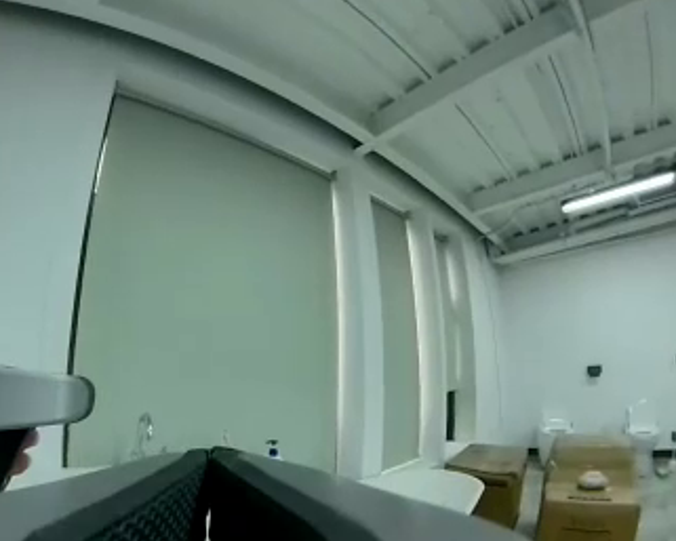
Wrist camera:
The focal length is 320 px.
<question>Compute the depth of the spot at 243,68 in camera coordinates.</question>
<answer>It's roughly 4.8 ft from the lens.</answer>
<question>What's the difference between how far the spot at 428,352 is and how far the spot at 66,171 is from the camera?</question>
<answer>By about 6.5 ft.</answer>
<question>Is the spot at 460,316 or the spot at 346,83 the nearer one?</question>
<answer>That's the spot at 346,83.</answer>
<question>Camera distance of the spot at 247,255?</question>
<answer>It's about 5.3 ft away.</answer>
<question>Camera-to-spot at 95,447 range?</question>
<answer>Around 2.7 ft.</answer>
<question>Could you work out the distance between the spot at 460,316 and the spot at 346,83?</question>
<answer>Around 8.7 ft, point to point.</answer>
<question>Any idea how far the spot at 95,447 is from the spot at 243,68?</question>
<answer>They're about 6.3 ft apart.</answer>
